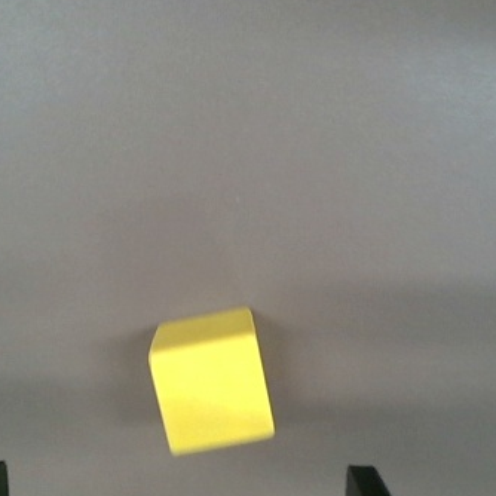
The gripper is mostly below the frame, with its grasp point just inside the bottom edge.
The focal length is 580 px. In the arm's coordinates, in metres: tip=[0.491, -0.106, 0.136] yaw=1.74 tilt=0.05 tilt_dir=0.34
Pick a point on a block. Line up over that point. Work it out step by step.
Block: at (213, 380)
Spot straight below the gripper: (192, 368)
Gap right in the image ≈ 0.009 m
Gap up in the image ≈ -0.007 m
Image right, in the arm's axes = (cos(yaw), sin(yaw)) = (cos(1.74), sin(1.74)) = (-0.168, 0.986)
Image up, in the arm's axes = (-sin(yaw), cos(yaw)) = (-0.986, -0.168)
Move = gap right * image right + gap up * image up = 0.009 * (-0.168, 0.986) + (-0.007) * (-0.986, -0.168) = (0.005, 0.010) m
Goal = tip + move = (0.491, -0.106) + (0.005, 0.010) = (0.496, -0.096) m
Distance to move = sqrt(0.005^2 + 0.010^2) = 0.011 m
Already lined up (within 0.02 m)? 0.011 < 0.02, so yes
